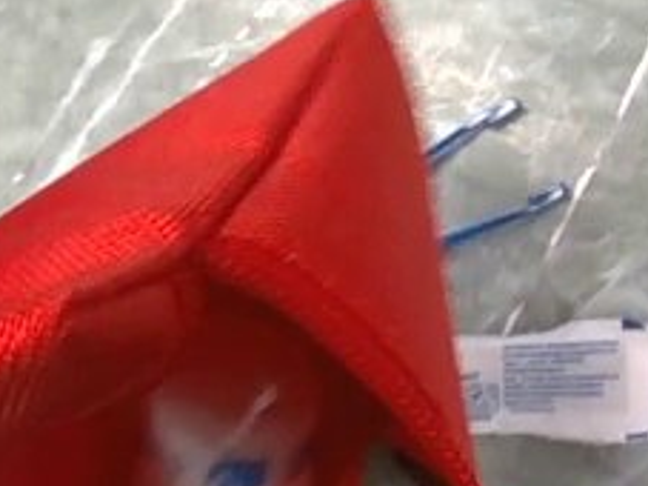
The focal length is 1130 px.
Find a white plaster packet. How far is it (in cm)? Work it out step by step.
Location: (578, 381)
Edges: (560, 327), (560, 438)
Size in pixels = 438 − 327 = 111 px
True size ≈ 2.9 cm
Distance = focal length × true size ÷ size in pixels = 1130 × 2.9 ÷ 111 = 29.5 cm
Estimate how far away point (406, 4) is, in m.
0.31
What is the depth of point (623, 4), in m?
0.29
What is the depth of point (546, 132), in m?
0.30
